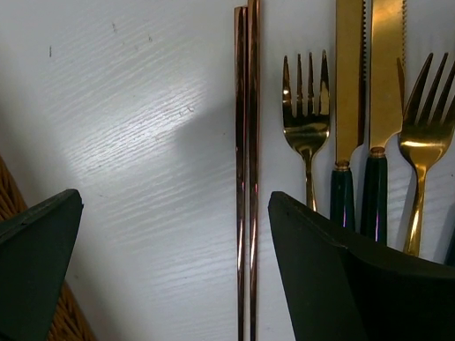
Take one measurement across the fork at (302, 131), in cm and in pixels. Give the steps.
Actual span ≈ 2.3 cm
Edges: (283, 131), (328, 131)
Apparent span = 328 − 283 = 45 px
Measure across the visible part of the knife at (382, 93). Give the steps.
Actual span ≈ 1.5 cm
Edges: (370, 93), (402, 95)
Apparent span = √((402 − 370)² + (95 − 93)²) = 32 px
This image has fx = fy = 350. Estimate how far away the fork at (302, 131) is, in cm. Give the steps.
Depth = focal length × actual span ÷ apparent span = 350 × 2.3 ÷ 45 = 17.9 cm
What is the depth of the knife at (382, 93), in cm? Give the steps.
Depth = focal length × actual span ÷ apparent span = 350 × 1.5 ÷ 32 = 16.4 cm
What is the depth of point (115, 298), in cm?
25.2
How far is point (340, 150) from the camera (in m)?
0.183
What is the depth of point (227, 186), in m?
0.209
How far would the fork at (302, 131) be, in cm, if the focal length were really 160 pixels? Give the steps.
Depth = focal length × actual span ÷ apparent span = 160 × 2.3 ÷ 45 = 8.2 cm
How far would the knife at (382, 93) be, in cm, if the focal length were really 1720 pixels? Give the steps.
Depth = focal length × actual span ÷ apparent span = 1720 × 1.5 ÷ 32 = 80.6 cm
